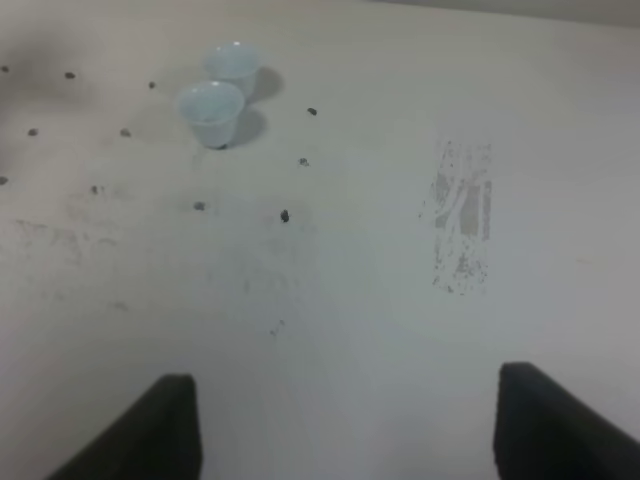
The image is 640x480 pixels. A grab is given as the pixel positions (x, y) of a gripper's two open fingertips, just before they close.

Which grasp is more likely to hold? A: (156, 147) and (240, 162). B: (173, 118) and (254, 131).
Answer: B

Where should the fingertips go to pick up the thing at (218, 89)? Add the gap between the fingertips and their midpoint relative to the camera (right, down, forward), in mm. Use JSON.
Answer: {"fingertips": [[169, 132], [257, 118]], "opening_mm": 87, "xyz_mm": [-105, -97, 499]}

